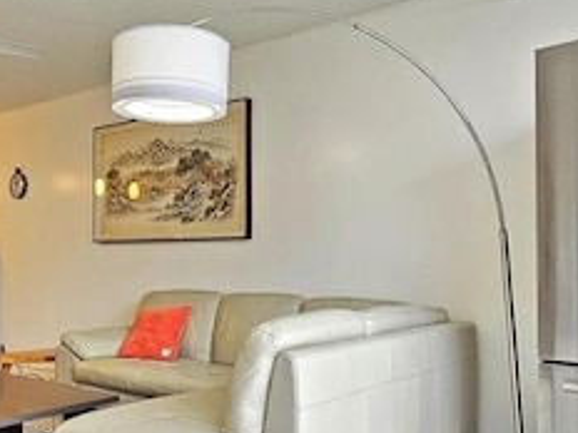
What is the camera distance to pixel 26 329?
20.6ft

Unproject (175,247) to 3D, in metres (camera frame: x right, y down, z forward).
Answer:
(-0.85, 0.24, 5.11)

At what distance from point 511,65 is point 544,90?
3.36 ft

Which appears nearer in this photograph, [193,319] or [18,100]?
[193,319]

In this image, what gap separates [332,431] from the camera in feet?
8.11

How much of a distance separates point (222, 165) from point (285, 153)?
0.52 meters

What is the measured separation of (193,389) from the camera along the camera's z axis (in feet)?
11.5

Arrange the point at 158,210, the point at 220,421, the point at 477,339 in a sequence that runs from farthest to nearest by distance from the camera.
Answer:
1. the point at 158,210
2. the point at 477,339
3. the point at 220,421

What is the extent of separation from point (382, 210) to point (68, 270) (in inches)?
123

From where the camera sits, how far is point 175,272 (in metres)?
5.11

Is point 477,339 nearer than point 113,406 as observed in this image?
No

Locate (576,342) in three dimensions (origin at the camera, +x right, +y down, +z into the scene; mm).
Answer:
(1031, 464, 2585)

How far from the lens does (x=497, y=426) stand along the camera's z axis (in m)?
3.59

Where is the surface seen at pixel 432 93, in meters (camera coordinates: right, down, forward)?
(0.76, -0.66, 3.93)

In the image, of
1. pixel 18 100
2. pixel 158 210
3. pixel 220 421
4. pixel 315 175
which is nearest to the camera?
pixel 220 421

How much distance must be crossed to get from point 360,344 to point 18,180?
15.5 ft

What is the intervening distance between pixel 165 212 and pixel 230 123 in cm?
87

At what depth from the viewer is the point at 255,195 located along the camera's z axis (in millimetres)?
4671

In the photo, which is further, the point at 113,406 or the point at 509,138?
the point at 509,138

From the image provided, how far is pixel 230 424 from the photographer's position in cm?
242

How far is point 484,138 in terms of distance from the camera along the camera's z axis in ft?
12.3

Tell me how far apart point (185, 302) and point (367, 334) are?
1.98 meters

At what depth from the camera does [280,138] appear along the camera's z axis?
4.59m
